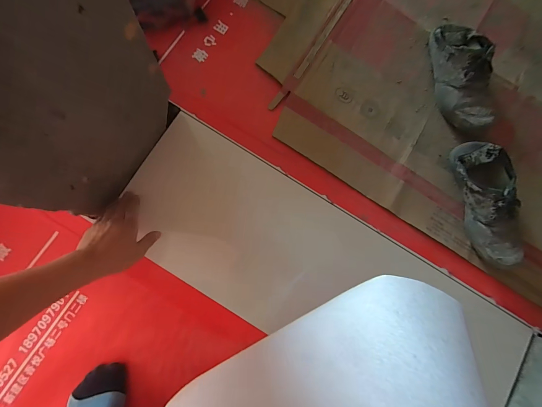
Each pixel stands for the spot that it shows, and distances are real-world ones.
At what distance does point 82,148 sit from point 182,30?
36.8cm

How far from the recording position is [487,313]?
22.87 inches

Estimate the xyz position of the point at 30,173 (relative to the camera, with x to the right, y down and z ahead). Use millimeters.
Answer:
(-282, -35, 318)

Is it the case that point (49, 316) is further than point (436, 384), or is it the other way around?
point (49, 316)

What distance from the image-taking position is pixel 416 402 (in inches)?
9.80

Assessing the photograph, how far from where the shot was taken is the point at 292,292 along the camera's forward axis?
0.598 m

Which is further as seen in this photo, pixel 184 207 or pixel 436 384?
pixel 184 207

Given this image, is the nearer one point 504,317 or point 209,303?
point 209,303

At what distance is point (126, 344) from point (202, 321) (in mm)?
139

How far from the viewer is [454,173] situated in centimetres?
60.3

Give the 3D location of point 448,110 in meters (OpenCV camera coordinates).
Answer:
(0.389, -0.202, 0.592)

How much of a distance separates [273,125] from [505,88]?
0.582 meters

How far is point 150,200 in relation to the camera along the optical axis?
546 millimetres

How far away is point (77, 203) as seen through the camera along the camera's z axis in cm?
43.2

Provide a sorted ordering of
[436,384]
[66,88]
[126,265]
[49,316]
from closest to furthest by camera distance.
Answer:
[436,384] < [66,88] < [126,265] < [49,316]

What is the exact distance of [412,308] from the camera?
332 mm

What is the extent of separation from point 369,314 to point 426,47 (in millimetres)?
633

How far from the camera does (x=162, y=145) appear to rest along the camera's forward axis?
554mm

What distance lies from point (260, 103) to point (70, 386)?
2.117 feet

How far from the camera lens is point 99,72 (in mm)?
336

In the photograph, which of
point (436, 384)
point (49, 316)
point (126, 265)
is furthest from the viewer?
point (49, 316)

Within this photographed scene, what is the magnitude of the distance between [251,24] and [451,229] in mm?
632

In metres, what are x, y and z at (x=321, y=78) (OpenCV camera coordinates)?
(0.111, -0.275, 0.599)
